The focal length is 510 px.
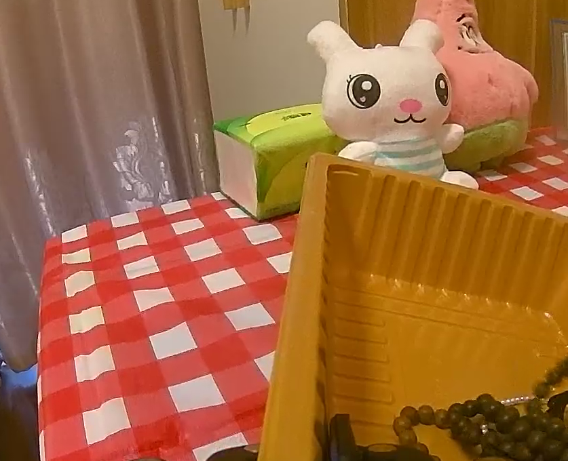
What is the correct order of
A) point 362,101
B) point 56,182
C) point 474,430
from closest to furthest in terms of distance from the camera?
1. point 474,430
2. point 362,101
3. point 56,182

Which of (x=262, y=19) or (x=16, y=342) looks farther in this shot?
(x=16, y=342)

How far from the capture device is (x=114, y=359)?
0.990ft

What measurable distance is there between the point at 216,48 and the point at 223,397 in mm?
972

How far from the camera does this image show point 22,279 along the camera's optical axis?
1316mm

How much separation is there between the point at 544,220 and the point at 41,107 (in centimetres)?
123.4

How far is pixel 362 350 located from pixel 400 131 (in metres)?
0.227

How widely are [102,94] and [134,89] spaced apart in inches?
3.28

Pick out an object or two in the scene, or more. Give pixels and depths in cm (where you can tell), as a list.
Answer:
- gold plastic tray (441, 307): 28.4 cm
- dark bead bracelet (522, 434)
- white plush bunny (391, 101): 39.8 cm
- green tissue box (264, 150): 43.5 cm
- pink star plush (477, 55): 48.2 cm

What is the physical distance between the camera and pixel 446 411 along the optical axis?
20.2 centimetres

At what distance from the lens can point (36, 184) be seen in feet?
4.028

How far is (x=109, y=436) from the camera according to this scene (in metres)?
0.243

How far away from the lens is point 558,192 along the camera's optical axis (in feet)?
1.584

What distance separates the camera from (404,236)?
0.295m

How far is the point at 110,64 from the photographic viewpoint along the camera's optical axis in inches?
47.37

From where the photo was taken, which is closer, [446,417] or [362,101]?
[446,417]

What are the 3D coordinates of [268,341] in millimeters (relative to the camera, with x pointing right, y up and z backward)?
(-10, -68, -307)

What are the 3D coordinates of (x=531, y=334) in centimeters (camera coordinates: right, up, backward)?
(14.7, -5.9, -27.2)
